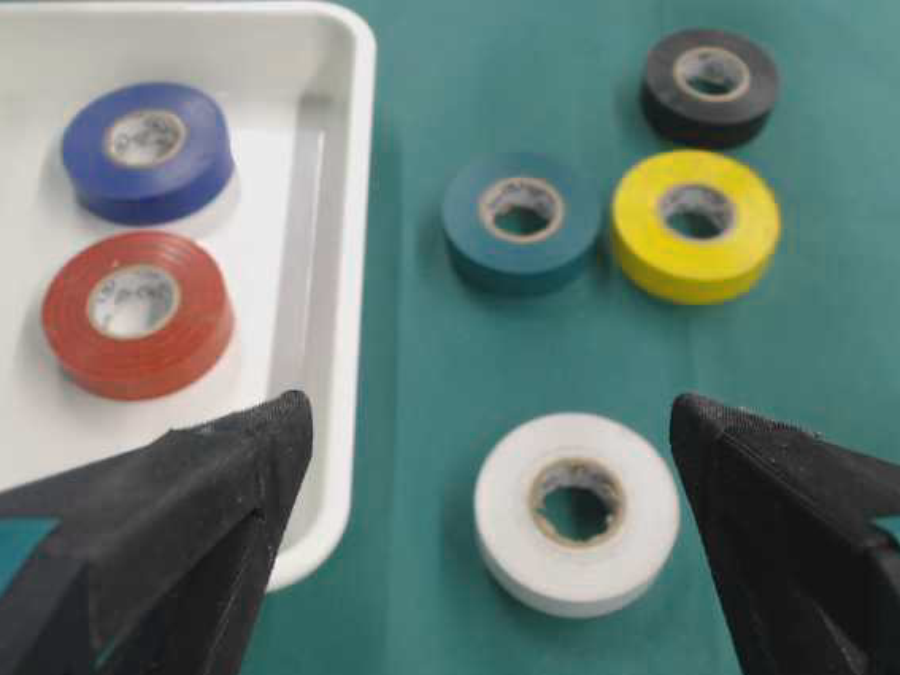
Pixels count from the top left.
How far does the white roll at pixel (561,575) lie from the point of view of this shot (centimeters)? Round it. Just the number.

37

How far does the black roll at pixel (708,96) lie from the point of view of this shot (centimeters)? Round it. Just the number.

50

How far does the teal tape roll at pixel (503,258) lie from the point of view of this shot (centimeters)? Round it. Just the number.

45

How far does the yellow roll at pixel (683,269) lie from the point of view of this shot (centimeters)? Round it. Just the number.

44

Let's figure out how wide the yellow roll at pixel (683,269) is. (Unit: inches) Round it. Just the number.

3

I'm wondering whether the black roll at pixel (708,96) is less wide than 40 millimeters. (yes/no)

no

